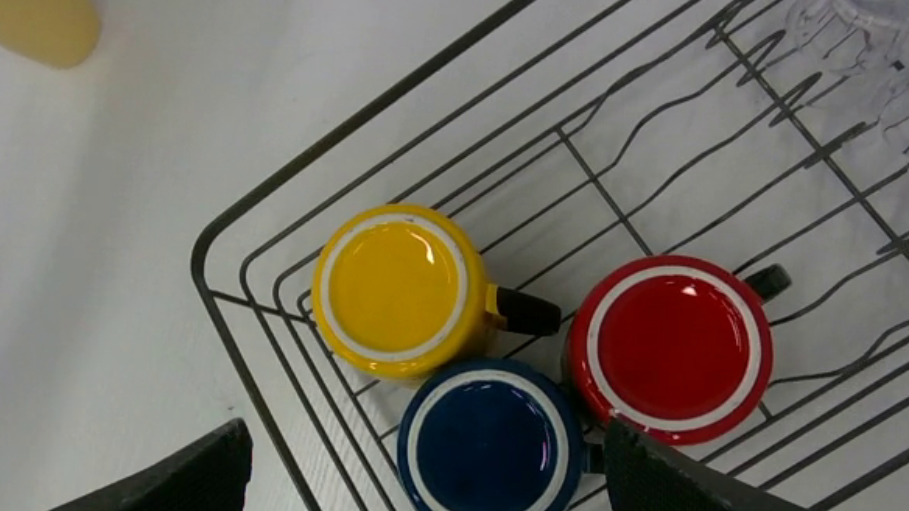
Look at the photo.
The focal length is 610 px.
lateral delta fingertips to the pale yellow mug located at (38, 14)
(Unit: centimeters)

left: 26.4

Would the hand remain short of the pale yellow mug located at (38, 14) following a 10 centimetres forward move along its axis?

Yep

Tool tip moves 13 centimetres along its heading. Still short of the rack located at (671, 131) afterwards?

Yep

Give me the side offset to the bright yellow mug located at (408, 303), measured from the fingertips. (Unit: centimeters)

left: 0.8

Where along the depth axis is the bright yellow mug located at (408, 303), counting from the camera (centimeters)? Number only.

27.6

